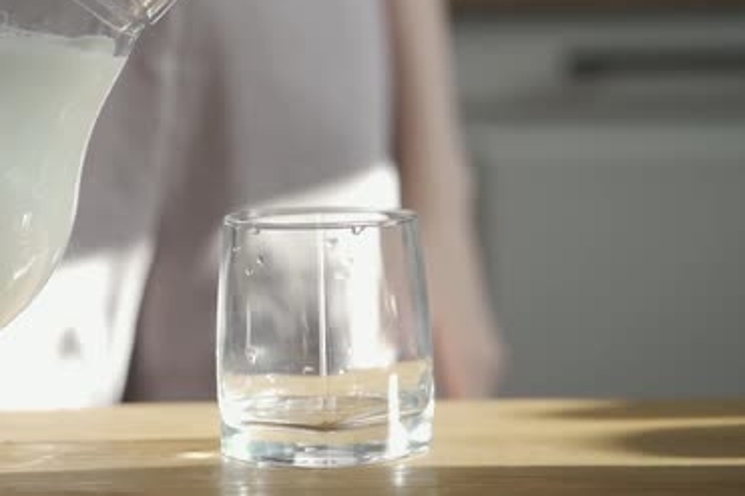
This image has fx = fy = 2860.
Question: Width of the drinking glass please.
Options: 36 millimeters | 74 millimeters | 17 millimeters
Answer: 74 millimeters

